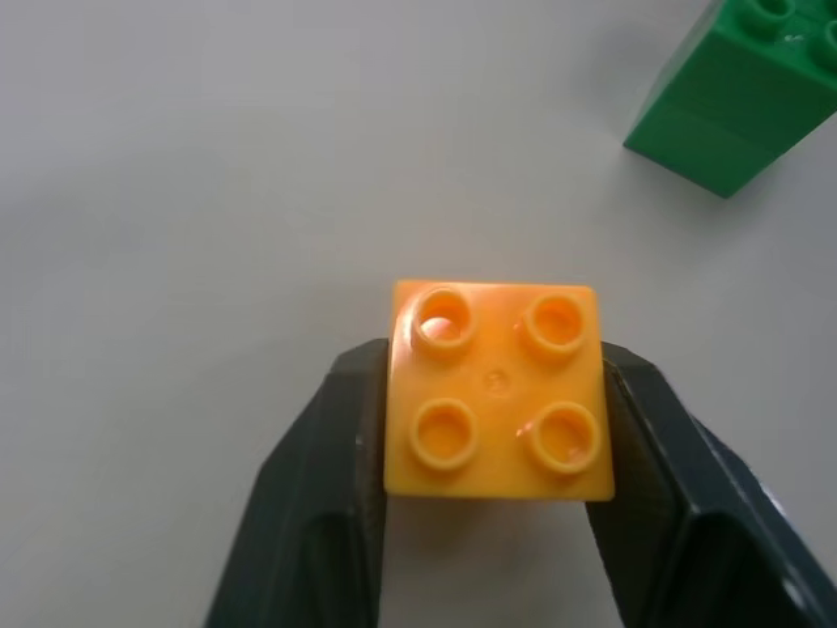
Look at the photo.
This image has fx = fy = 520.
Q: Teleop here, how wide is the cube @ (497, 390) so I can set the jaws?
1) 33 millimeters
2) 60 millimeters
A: 1)
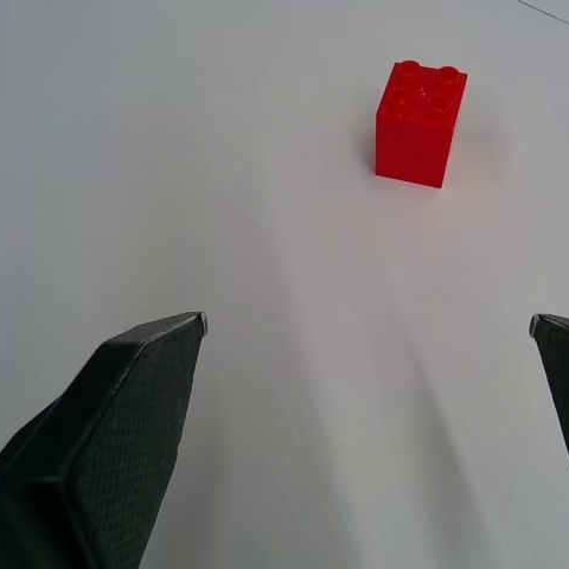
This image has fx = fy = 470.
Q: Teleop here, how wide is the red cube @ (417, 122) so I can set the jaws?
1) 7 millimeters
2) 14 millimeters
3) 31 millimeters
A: 3)
